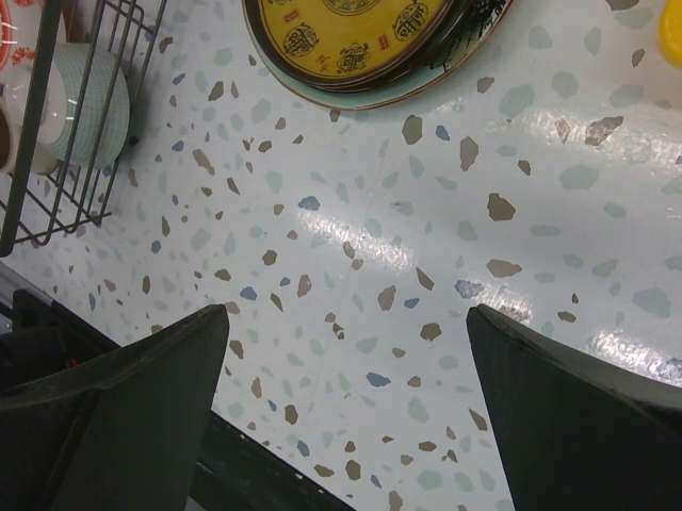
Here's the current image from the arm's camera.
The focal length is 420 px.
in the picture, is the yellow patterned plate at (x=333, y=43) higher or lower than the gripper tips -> higher
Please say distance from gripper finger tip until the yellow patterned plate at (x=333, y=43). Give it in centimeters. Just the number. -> 19.6
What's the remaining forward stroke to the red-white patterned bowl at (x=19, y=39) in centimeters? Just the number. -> 30.6
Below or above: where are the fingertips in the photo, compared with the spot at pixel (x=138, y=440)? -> above
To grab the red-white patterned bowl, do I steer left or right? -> left
